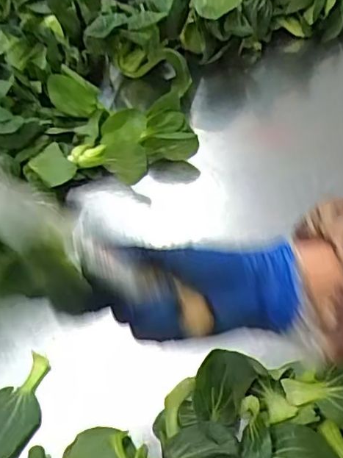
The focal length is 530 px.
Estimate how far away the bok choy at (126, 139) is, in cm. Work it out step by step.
Edge pixels: (78, 167), (187, 119)
True span: about 13.5 cm
Apparent span = sqrt((187 - 78)^2 + (167 - 119)^2) = 119 px
Depth = focal length * true span / apparent span = 530 * 13.5 / 119 = 60.1 cm
